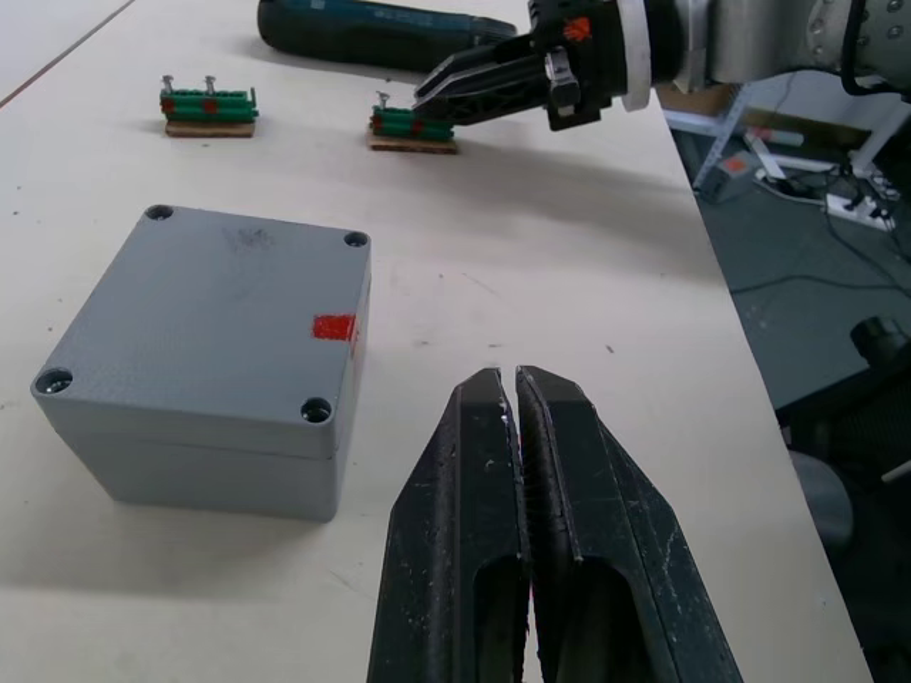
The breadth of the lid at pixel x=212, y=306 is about 7.1 centimeters.
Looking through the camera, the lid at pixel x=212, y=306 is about 15.3 centimeters away.
